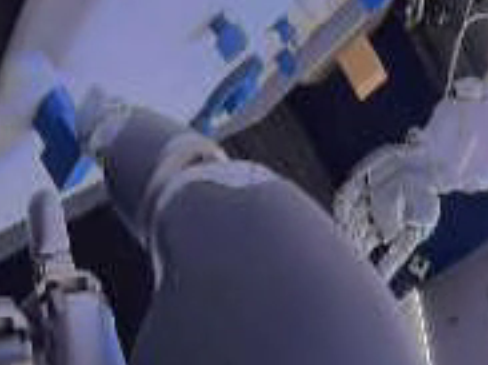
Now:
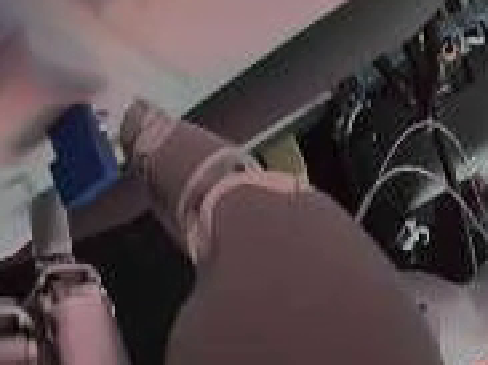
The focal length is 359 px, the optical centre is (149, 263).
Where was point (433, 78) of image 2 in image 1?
out of view
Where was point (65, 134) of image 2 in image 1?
moved
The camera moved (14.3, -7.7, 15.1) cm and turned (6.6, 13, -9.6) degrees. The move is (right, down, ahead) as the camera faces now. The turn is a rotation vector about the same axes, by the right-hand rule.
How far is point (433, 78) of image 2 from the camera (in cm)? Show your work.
In image 1: out of view, so can't triangulate
Depth by eye ≈ 48.8 cm
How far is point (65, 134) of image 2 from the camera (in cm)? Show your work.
In image 1: it moved, so can't triangulate
Depth by eye ≈ 12.4 cm
